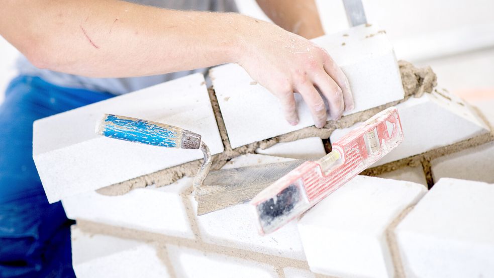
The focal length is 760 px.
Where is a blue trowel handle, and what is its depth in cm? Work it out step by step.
Position in the image: (146, 132)
Opposite edges: (96, 123), (199, 142)
Span in pixels = √((199 − 96)² + (142 − 123)²) = 105 px
Actual span ≈ 12.3 cm
Distance from the camera = focal length × actual span ÷ span in pixels = 760 × 12.3 ÷ 105 = 89.0 cm
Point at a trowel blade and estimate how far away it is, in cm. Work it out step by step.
Position in the image: (238, 185)
Opposite edges: (196, 200), (304, 161)
Span in pixels = √((304 − 196)² + (200 − 161)²) = 115 px
Actual span ≈ 13.9 cm
Distance from the camera = focal length × actual span ÷ span in pixels = 760 × 13.9 ÷ 115 = 91.9 cm
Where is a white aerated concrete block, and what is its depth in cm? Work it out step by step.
Position in the image: (268, 106)
Opposite edges: (221, 114), (395, 58)
Span in pixels = √((395 − 221)² + (114 − 58)²) = 183 px
Actual span ≈ 23.5 cm
Distance from the camera = focal length × actual span ÷ span in pixels = 760 × 23.5 ÷ 183 = 97.6 cm
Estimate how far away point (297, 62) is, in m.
0.910
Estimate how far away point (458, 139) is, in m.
1.004
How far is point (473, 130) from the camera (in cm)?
99.7
